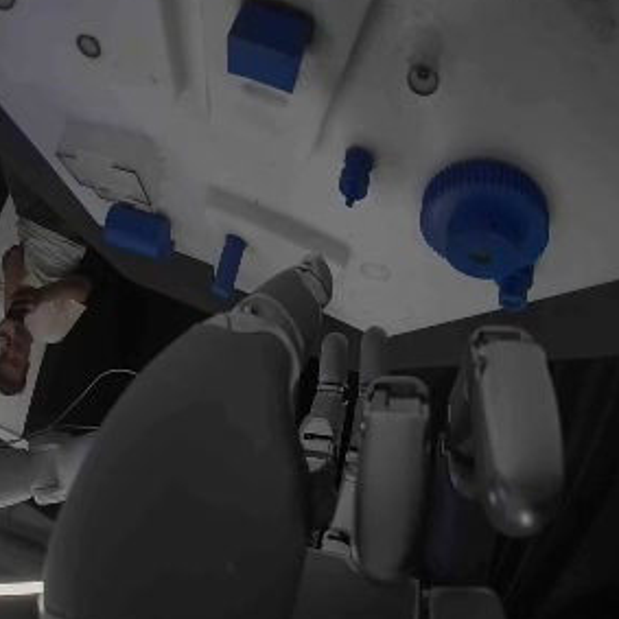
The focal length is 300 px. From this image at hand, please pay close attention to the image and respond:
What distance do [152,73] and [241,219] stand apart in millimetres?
100

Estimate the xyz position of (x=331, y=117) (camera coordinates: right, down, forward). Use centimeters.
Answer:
(1.1, -6.8, 12.3)

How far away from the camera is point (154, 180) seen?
182 millimetres

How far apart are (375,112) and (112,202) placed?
24.9 centimetres

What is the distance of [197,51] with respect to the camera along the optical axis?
10.5cm

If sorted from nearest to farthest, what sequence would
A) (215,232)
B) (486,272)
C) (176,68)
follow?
(176,68)
(486,272)
(215,232)

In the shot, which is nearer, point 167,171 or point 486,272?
point 486,272

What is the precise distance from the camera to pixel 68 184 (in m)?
0.231

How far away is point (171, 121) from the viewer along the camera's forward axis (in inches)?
5.68

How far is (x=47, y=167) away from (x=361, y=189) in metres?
0.305

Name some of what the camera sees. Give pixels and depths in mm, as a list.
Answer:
- gear (484, 217): 119 mm

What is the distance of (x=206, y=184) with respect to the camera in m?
0.193

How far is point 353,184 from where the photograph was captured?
0.135 m

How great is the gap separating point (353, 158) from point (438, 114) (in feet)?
0.143

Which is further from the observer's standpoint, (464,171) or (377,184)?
(377,184)

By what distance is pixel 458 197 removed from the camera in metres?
0.121

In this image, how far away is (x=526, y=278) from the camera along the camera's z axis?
0.469 ft

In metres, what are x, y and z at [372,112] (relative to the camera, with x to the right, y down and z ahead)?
(0.028, -0.066, 0.115)
